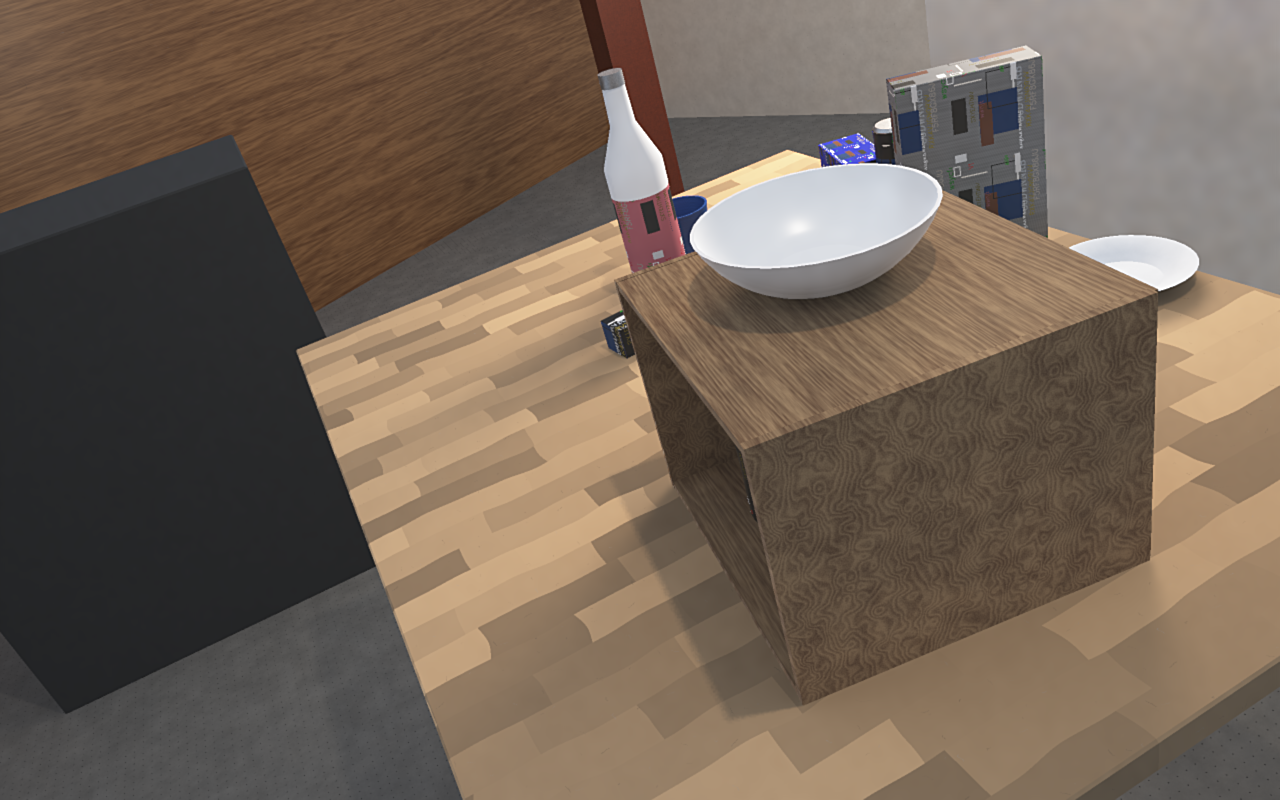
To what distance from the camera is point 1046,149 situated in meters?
1.610

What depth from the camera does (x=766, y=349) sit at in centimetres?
66.4

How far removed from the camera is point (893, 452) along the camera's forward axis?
60.1 cm

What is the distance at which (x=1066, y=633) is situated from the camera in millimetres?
676

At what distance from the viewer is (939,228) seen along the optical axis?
0.759 metres

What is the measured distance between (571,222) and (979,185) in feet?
10.135

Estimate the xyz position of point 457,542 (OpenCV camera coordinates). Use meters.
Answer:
(-0.179, 0.139, 0.947)

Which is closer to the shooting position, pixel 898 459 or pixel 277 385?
pixel 898 459

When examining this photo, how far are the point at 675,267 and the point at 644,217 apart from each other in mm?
422

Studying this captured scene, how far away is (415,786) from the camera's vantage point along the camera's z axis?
5.695 ft

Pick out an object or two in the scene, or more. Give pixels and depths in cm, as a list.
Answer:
- bottle (637,183): 120.3 cm

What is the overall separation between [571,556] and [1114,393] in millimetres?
474

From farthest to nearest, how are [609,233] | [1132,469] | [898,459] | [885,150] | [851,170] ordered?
1. [609,233]
2. [885,150]
3. [851,170]
4. [1132,469]
5. [898,459]

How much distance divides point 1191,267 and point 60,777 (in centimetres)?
221.0

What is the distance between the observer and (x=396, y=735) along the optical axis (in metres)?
1.852

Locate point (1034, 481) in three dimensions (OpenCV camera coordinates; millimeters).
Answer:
(263, 54, 646)

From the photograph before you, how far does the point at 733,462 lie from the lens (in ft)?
3.066

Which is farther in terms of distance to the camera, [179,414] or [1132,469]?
[179,414]
